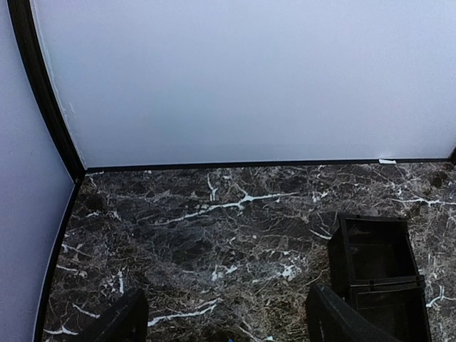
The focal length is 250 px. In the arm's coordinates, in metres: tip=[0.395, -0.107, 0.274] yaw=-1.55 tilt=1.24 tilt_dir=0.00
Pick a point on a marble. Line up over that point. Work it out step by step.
Marble: pixel (222, 246)
Where the gripper would land: below the picture
Offset right in the picture ≈ 0.010 m
Offset up in the picture ≈ 0.172 m
Picture right, in the arm's axes = (cos(yaw), sin(yaw)) = (cos(-1.55), sin(-1.55)) = (0.021, -1.000)
Picture up, in the arm's axes = (-sin(yaw), cos(yaw)) = (1.000, 0.021)
Move = offset right × picture right + offset up × picture up = 0.010 × (0.021, -1.000) + 0.172 × (1.000, 0.021) = (0.172, -0.006) m
New position = tip + move = (0.395, -0.107) + (0.172, -0.006) = (0.567, -0.113) m
Distance to move = √(0.172² + (-0.006)²) = 0.172 m
Lined up to begin with (within 0.02 m)? 0.172 ≥ 0.02, so no
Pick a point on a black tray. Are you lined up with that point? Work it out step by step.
Black tray: pixel (369, 249)
Where the gripper would land: below the picture
Offset right in the picture ≈ 0.282 m
Offset up in the picture ≈ 0.151 m
Picture right, in the arm's axes = (cos(yaw), sin(yaw)) = (cos(-1.55), sin(-1.55)) = (0.021, -1.000)
Picture up, in the arm's axes = (-sin(yaw), cos(yaw)) = (1.000, 0.021)
Move = offset right × picture right + offset up × picture up = 0.282 × (0.021, -1.000) + 0.151 × (1.000, 0.021) = (0.157, -0.279) m
New position = tip + move = (0.395, -0.107) + (0.157, -0.279) = (0.552, -0.386) m
Distance to move = √(0.157² + (-0.279)²) = 0.320 m
Lined up (within 0.02 m)? 0.320 ≥ 0.02, so no
